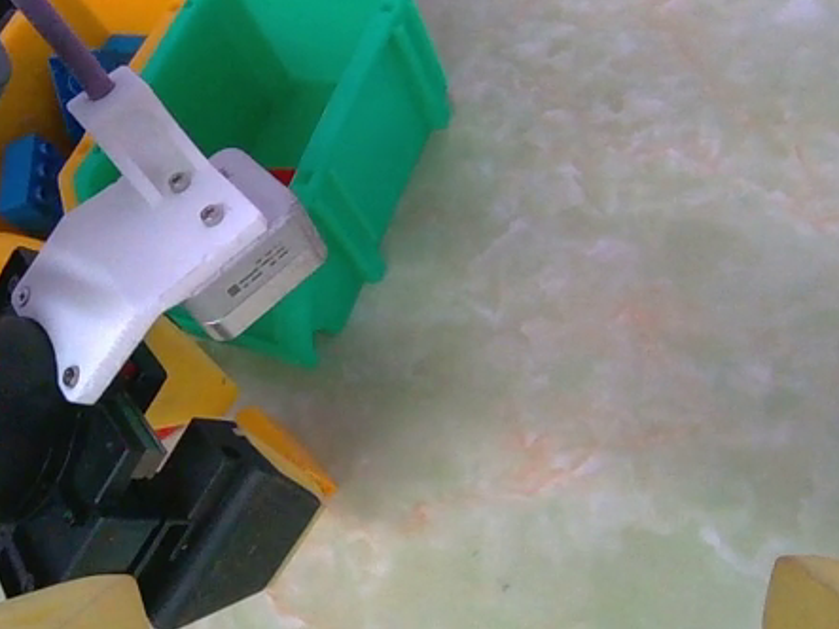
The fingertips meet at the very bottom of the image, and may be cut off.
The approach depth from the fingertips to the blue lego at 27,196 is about 12 in.
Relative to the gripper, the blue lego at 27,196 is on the left.
